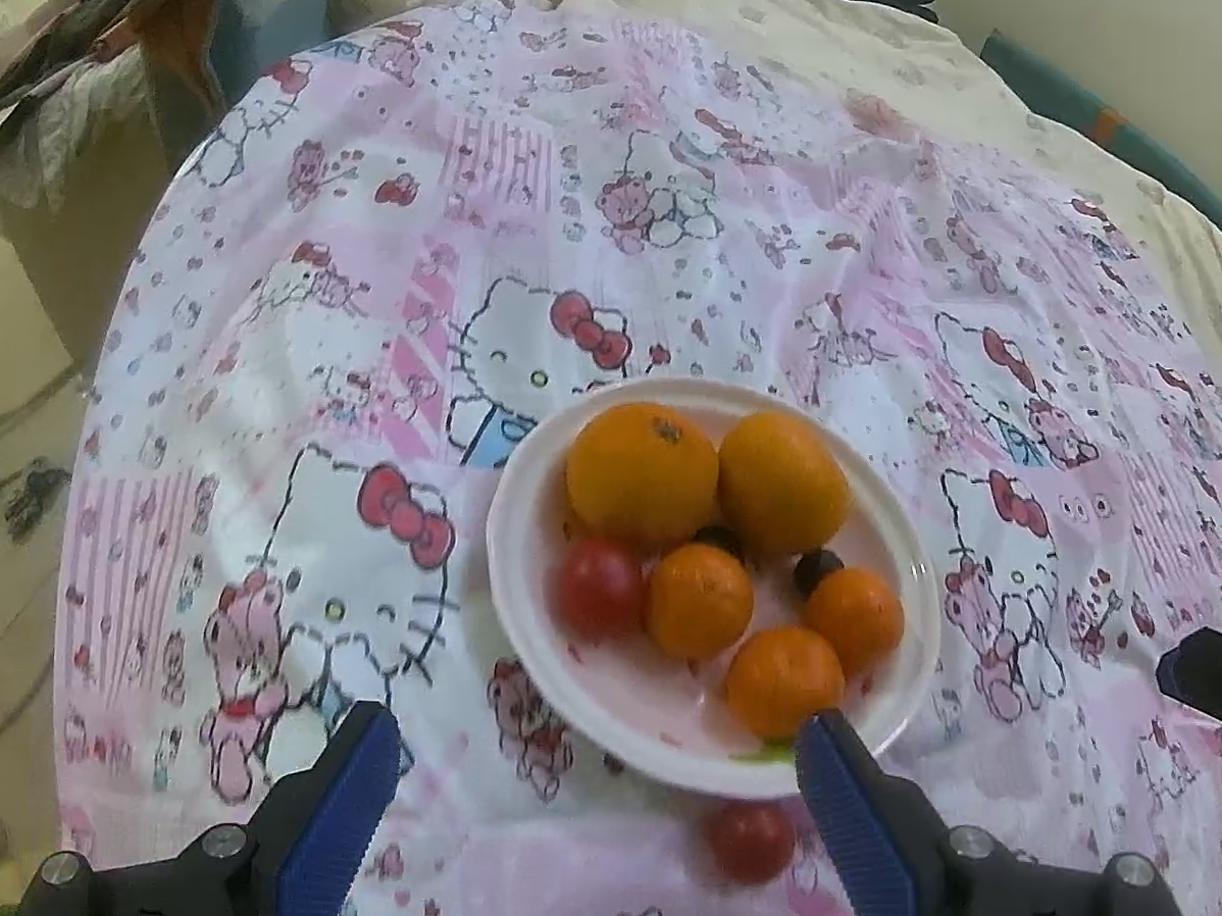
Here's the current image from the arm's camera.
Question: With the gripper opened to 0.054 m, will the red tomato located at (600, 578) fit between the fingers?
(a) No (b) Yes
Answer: (b)

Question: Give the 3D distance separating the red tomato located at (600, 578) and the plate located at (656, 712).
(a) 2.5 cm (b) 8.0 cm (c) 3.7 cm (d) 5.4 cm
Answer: (d)

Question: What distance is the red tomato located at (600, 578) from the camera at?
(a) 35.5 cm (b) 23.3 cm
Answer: (b)

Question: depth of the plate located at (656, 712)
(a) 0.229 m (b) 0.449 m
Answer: (a)

